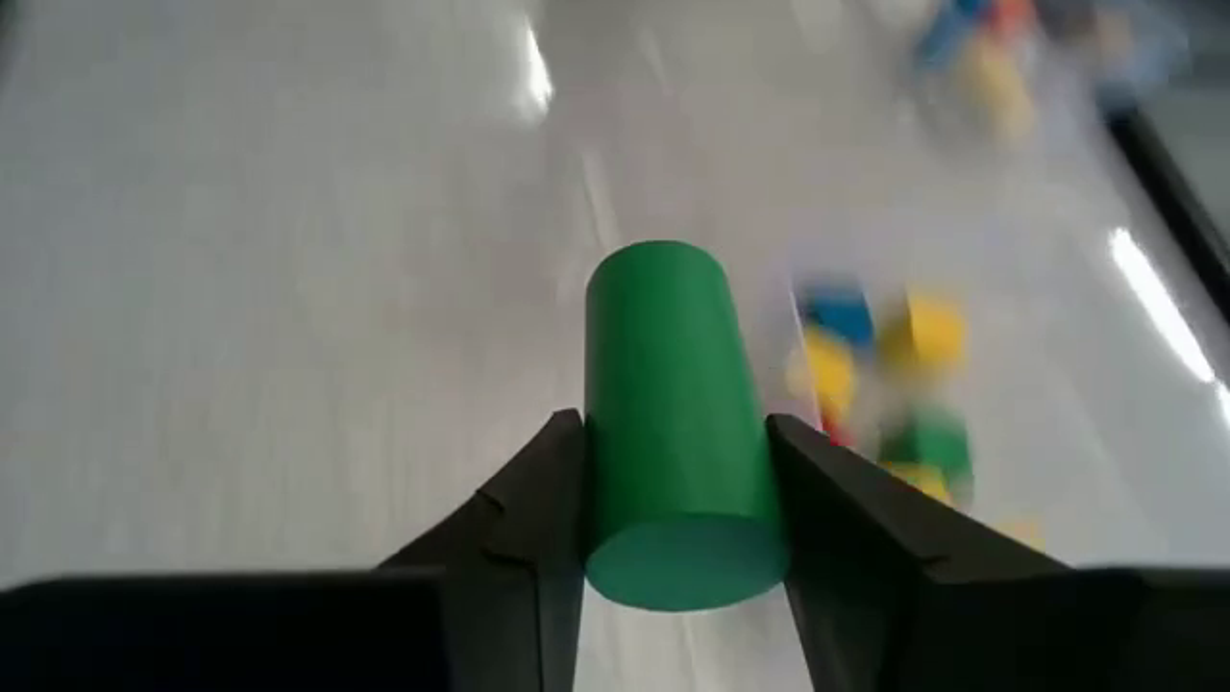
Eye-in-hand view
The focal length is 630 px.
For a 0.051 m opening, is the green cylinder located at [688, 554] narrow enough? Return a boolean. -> True
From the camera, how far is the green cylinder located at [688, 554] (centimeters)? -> Maybe 8.7 cm.
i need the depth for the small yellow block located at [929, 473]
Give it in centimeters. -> Estimated at 27.7 cm.
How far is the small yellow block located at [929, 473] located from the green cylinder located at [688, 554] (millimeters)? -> I'd say 232 mm.
